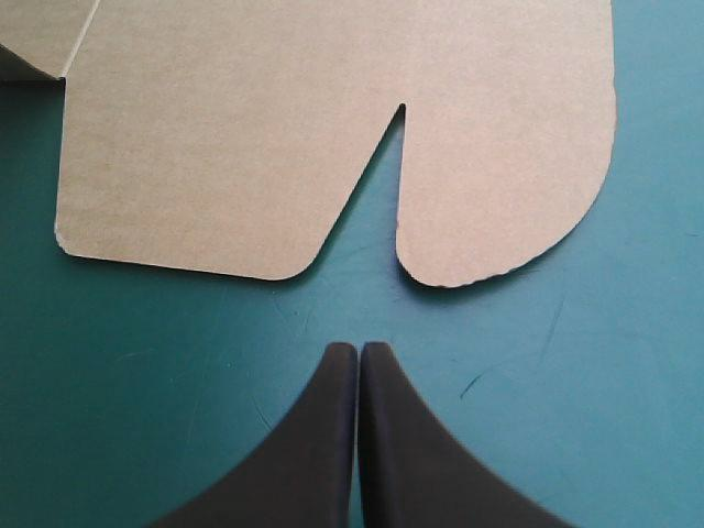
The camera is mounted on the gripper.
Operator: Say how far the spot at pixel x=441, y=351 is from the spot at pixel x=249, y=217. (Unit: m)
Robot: 0.103 m
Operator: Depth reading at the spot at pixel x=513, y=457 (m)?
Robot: 0.187 m
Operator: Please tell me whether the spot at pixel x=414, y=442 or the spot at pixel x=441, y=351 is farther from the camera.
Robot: the spot at pixel x=441, y=351
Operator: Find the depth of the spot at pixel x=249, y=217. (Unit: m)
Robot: 0.244 m
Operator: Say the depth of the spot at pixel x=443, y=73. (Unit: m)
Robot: 0.252 m
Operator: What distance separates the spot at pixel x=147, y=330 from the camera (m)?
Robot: 0.234 m
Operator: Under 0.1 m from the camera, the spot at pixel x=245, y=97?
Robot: no
